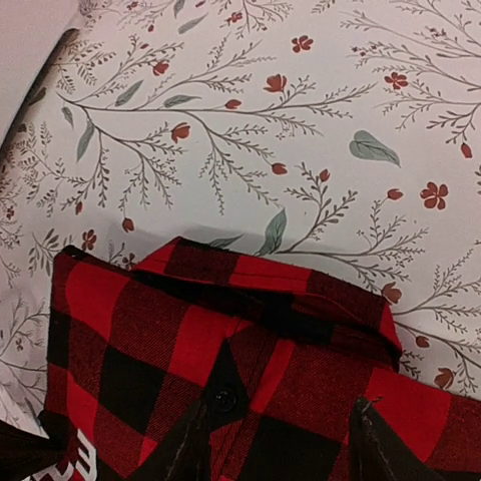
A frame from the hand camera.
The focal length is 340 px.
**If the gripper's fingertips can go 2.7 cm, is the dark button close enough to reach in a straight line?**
no

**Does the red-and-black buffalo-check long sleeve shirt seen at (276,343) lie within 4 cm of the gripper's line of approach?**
yes

